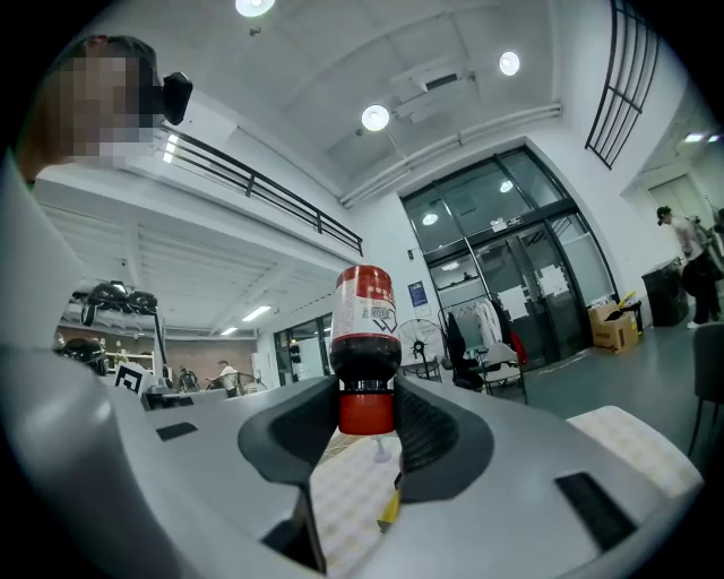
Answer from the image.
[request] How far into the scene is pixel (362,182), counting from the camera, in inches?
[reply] 183.9 inches
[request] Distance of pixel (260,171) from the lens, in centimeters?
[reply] 236.3 centimeters
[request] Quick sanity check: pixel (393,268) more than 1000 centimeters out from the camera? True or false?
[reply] false
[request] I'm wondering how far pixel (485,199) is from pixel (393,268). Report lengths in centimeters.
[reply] 283.2 centimeters
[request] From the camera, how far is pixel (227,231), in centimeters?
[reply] 137.5 centimeters
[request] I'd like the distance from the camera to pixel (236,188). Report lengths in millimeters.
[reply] 1796 millimeters
